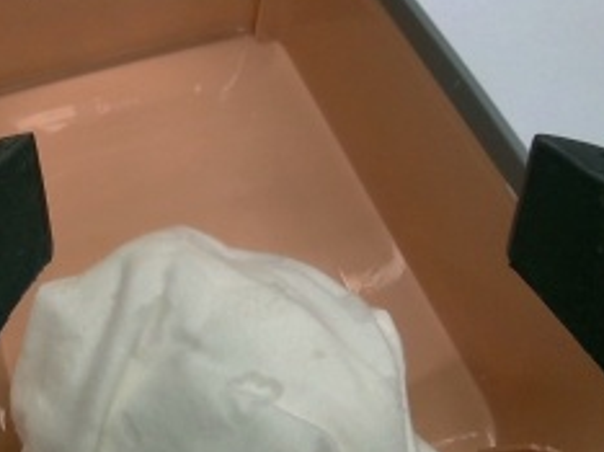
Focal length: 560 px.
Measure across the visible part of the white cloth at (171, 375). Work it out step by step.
Real span ≈ 11.3 cm
Opposite edges: (14, 375), (403, 375)
Span in pixels = 403 − 14 = 389 px
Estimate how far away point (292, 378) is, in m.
0.143
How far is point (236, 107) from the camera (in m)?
0.281
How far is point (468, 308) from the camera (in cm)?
21.9
